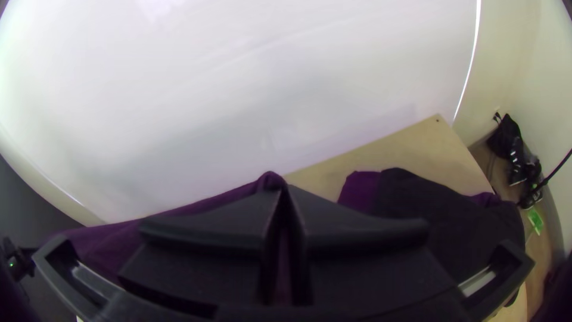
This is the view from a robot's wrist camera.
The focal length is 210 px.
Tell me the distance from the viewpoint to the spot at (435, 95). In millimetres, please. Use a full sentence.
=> The spot at (435, 95) sits 529 millimetres from the camera.
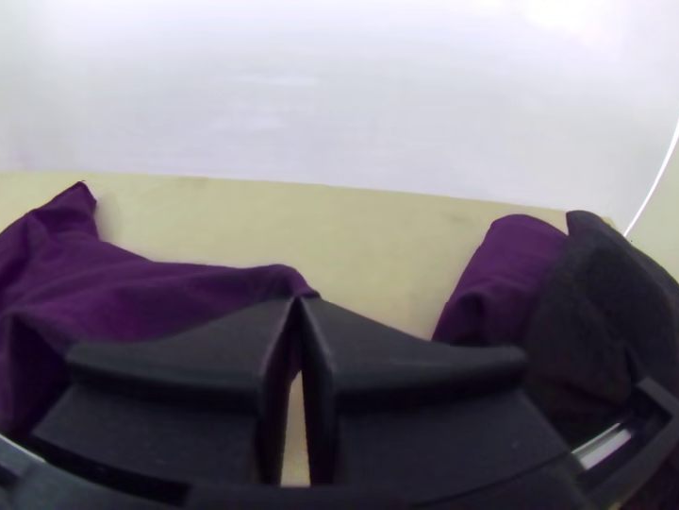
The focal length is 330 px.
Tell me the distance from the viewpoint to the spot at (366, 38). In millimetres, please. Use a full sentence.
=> The spot at (366, 38) sits 336 millimetres from the camera.
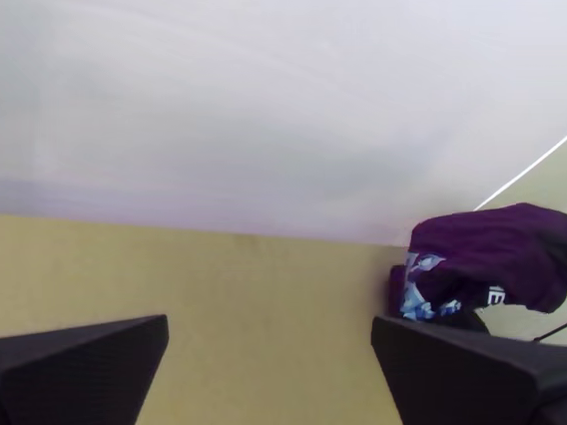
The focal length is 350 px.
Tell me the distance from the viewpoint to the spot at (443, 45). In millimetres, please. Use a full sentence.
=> The spot at (443, 45) sits 474 millimetres from the camera.
